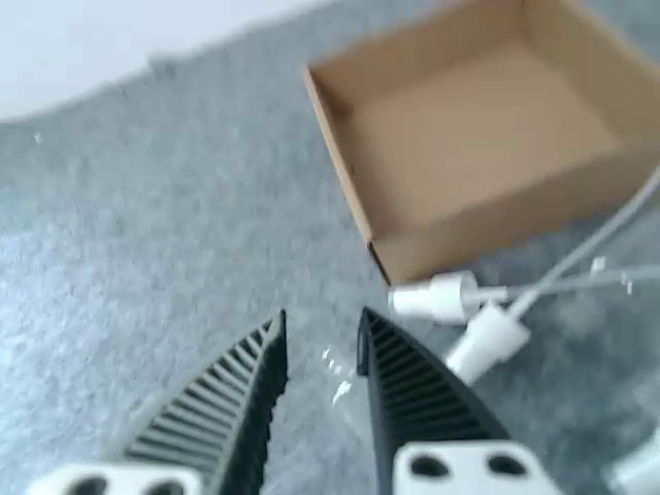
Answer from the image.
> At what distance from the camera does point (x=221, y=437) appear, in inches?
About 3.3 in.
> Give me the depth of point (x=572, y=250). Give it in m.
0.252 m or so.
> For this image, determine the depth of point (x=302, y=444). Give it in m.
Its depth is about 0.253 m.
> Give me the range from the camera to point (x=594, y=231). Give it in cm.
Around 25.3 cm.
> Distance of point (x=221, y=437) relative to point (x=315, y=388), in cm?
Around 18.8 cm.
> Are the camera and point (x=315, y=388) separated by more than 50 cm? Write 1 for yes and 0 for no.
0
